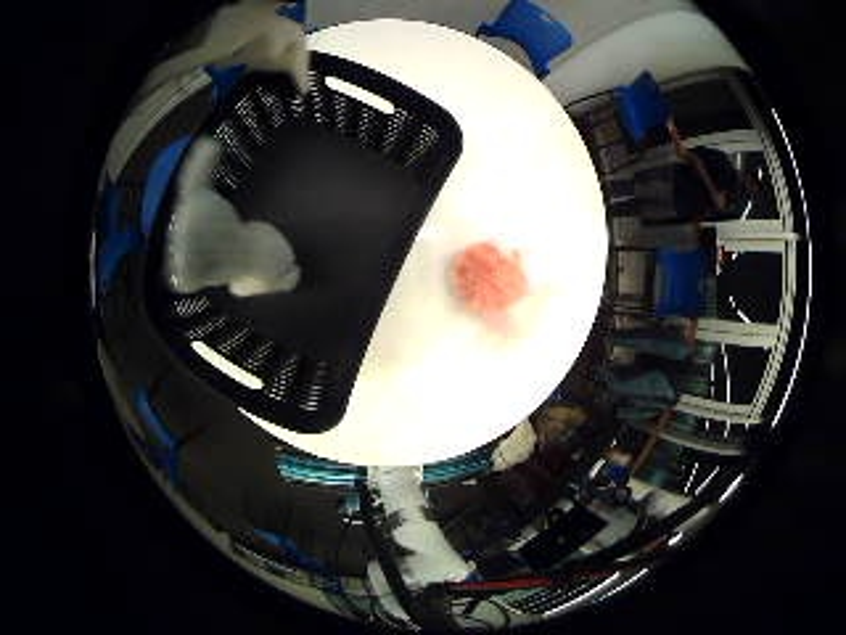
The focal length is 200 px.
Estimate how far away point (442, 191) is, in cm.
31.1
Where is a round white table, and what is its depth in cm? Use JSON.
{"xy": [535, 144], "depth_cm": 39.7}
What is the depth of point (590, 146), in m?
1.85
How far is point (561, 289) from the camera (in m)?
0.43
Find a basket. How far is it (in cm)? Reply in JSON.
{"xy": [426, 141], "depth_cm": 22.4}
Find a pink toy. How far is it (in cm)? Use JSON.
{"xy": [490, 279], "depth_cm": 25.5}
